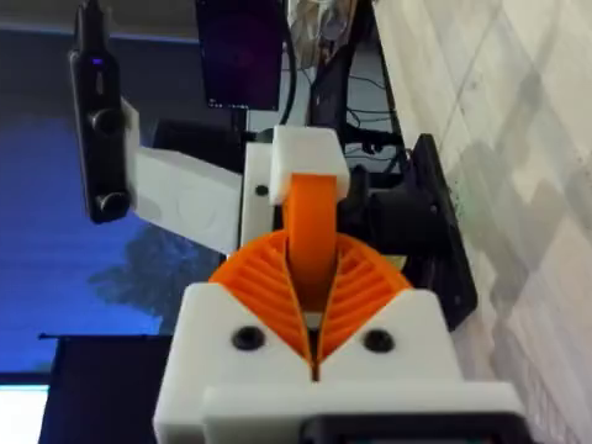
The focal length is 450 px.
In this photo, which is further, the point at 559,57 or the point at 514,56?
the point at 514,56

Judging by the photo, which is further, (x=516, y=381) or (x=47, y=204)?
(x=47, y=204)

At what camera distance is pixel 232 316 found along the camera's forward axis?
0.492 ft

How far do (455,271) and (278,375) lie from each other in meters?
0.301

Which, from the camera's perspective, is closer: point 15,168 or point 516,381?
point 516,381

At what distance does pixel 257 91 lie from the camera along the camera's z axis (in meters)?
1.970

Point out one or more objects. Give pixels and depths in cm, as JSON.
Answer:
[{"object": "holder", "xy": [304, 157], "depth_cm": 20.9}]

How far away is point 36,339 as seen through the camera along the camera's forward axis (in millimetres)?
2208

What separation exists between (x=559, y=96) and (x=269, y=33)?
1.581m

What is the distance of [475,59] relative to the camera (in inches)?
15.26

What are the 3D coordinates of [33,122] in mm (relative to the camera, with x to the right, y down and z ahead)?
(-1573, -597, 2722)

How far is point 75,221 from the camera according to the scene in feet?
8.153

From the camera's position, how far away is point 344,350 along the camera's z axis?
0.136 m

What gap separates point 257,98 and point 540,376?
186.3 centimetres

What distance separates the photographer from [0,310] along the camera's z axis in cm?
224.8

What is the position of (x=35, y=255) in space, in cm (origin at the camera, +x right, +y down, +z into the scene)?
(-136.1, 17.7, 237.8)

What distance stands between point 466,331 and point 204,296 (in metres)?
0.301

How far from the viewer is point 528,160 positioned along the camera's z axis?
30.9cm
